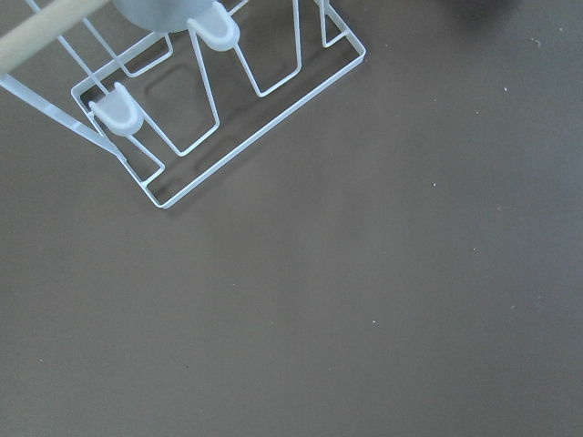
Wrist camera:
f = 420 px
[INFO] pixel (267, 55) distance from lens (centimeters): 38
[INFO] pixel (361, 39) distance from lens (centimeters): 38
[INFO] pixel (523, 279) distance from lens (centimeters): 37
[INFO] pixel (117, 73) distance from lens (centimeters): 38
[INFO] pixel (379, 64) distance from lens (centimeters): 38
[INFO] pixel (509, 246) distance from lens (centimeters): 37
